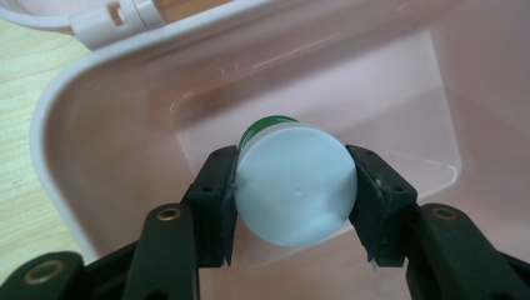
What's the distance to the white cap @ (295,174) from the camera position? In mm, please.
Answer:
about 85 mm
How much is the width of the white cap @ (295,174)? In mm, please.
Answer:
about 39 mm
